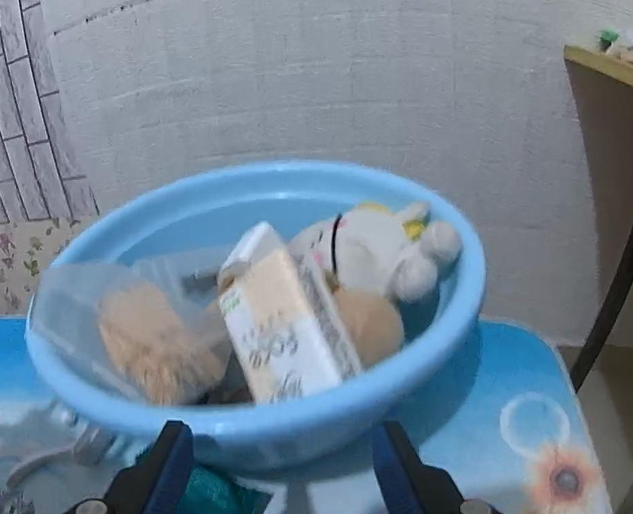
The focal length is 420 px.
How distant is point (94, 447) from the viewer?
20.8cm

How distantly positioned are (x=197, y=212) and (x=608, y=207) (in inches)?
29.53

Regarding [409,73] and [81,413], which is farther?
[409,73]

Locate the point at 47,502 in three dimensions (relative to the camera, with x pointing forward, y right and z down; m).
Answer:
(0.180, -0.160, 0.142)

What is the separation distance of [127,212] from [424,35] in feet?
1.71

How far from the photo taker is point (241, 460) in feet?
0.60

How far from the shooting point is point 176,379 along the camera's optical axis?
16.5 centimetres

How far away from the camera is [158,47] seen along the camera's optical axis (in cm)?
61.1

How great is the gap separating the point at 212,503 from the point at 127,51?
706mm

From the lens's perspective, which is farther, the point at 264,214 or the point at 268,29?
the point at 268,29

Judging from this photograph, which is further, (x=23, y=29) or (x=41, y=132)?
(x=41, y=132)

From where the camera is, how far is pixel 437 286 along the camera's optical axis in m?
0.21

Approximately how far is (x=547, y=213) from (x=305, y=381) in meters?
0.72

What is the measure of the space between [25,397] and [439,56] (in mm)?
681

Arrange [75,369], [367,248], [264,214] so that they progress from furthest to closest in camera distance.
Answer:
[264,214] > [367,248] > [75,369]

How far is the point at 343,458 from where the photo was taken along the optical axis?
0.692 ft

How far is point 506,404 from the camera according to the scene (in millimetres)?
234

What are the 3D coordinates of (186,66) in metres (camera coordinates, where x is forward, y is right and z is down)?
(0.630, -0.208, -0.326)

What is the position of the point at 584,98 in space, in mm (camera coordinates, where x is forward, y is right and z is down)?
(574, 457, -287)

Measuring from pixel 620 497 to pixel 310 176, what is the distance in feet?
2.91

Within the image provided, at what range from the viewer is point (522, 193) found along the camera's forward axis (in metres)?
0.69

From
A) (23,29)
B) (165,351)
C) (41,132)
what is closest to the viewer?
(165,351)

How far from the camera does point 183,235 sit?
0.32 meters
